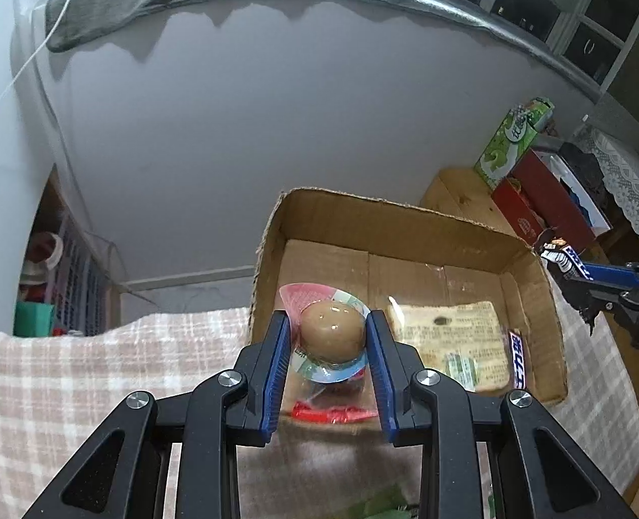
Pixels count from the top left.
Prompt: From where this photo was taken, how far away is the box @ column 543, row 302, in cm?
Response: 23.8 cm

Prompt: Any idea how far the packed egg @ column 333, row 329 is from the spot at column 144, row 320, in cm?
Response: 18.5 cm

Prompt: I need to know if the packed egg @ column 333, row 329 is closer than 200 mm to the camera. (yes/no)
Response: yes

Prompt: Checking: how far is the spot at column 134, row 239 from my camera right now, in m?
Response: 0.702 m

